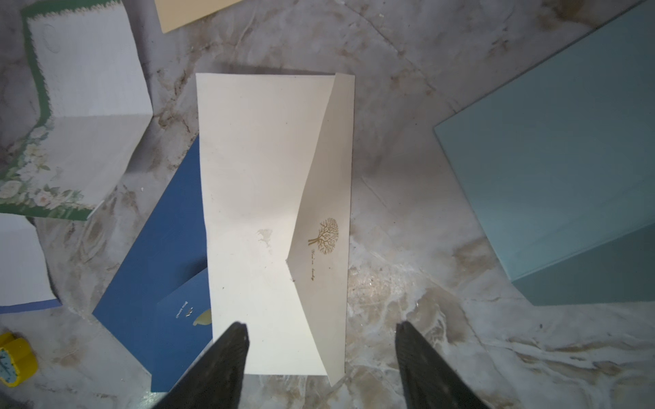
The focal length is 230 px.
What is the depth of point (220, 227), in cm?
17.4
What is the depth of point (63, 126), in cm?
21.1
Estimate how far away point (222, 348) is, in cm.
7.7
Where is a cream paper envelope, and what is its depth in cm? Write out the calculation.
Pixel: (276, 122)
Endpoints: (275, 75), (275, 374)
Size in the image = 374 - 75 = 299 px
Actual size ≈ 22.0 cm
Distance from the camera = focal length × actual size / size in the image = 230 × 22.0 / 299 = 16.9 cm
